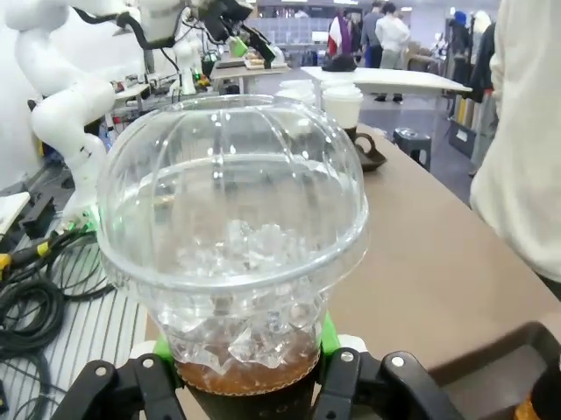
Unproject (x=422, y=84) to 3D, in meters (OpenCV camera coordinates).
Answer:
(0.975, -0.922, 1.903)

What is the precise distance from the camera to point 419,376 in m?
0.086

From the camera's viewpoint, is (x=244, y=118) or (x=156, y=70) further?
(x=156, y=70)

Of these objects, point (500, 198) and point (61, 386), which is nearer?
point (61, 386)

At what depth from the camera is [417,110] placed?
4.355 meters

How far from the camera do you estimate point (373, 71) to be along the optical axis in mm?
2206

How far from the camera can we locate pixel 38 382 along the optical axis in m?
0.394

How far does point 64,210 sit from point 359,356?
89.7 centimetres

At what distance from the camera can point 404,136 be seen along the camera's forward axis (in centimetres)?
224.1

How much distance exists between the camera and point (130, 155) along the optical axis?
9.2cm

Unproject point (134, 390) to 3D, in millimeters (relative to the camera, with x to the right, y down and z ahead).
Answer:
(-48, 56, 85)

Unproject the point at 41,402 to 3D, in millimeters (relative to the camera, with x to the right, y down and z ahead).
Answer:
(-410, 316, 360)

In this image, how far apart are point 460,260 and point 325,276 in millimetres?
448

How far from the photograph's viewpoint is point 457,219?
1.774 ft

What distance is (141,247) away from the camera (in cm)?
8.6

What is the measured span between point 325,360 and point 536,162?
1.823ft

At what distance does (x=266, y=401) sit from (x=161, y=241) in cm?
6.6

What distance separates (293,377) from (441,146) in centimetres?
378.7

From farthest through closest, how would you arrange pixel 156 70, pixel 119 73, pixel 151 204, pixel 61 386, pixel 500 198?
pixel 156 70 > pixel 119 73 > pixel 500 198 > pixel 61 386 > pixel 151 204

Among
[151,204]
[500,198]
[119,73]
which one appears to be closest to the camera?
[151,204]

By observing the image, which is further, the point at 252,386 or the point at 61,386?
the point at 61,386

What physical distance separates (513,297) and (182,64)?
243.2 cm

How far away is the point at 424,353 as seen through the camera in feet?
1.051
